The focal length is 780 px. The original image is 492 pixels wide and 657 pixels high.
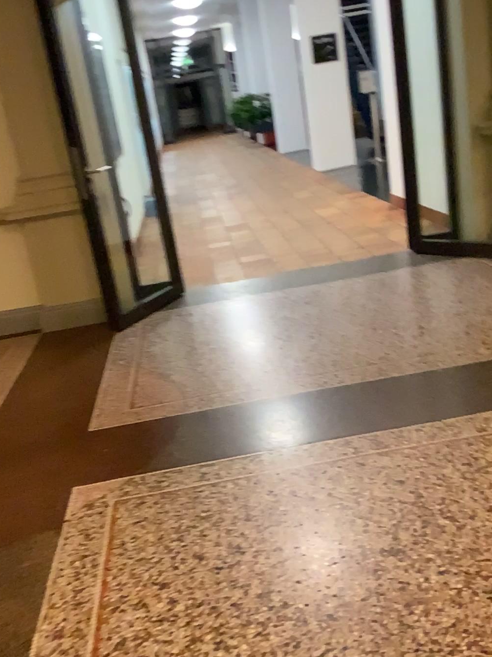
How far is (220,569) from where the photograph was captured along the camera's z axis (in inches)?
92.2

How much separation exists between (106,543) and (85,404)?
1.40 meters

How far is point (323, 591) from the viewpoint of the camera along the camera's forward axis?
216 cm

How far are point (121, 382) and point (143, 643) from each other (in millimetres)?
2132

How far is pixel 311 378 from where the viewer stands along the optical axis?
368 cm

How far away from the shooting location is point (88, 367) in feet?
14.7

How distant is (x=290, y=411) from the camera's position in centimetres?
335

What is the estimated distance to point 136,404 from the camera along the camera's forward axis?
12.3ft

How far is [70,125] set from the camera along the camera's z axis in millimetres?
4855

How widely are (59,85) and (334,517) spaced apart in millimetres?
3426

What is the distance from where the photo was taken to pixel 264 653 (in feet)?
6.42

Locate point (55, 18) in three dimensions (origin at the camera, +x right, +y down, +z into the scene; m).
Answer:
(-1.16, -1.88, 4.75)

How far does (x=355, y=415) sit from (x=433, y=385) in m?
0.40

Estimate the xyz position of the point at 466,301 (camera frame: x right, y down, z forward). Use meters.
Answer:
(1.25, -0.15, 4.43)

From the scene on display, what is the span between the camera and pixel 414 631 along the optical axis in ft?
6.39

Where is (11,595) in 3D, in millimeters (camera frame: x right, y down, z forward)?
(-731, 832, 2382)
